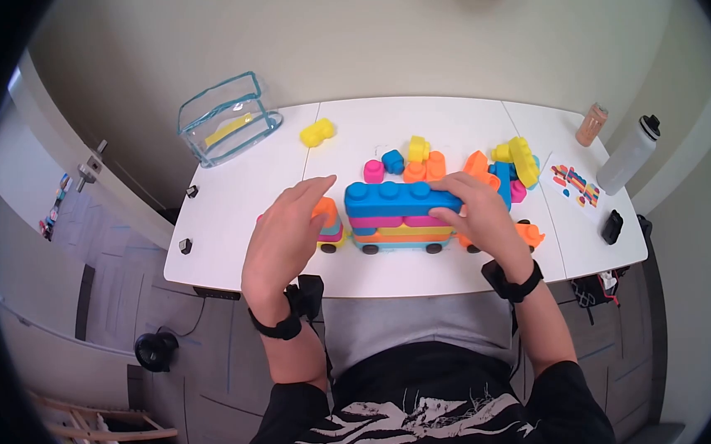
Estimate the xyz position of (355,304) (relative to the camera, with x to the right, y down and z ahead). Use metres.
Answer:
(-0.001, 0.180, 0.534)

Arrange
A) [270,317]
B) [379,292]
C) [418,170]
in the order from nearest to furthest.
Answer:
[270,317], [379,292], [418,170]

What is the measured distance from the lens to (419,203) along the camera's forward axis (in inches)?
13.98

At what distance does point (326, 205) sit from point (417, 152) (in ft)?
0.82

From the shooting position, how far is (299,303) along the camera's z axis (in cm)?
30.4

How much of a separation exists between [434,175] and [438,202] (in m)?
0.19

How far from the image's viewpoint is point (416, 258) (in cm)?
48.6

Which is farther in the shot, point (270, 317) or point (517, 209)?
point (517, 209)

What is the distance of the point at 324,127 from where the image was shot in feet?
2.10

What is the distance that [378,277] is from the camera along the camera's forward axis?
48.9 centimetres

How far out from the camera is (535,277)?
29.0cm

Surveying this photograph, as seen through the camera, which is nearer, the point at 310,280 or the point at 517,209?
the point at 310,280

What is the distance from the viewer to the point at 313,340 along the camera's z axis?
0.34 meters

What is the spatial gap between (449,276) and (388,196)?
0.22 metres

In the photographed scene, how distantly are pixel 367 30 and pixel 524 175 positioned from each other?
612 millimetres

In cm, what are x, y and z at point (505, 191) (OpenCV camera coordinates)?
(31.7, -6.5, 47.4)

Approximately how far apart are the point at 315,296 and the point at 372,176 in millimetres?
322

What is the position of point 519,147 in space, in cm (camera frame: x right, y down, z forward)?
(39.3, -18.0, 50.2)

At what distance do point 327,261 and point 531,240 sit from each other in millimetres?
422

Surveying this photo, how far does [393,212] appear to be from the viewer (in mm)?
373

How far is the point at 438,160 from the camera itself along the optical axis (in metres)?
0.54

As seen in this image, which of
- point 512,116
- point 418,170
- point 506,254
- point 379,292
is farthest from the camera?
point 512,116
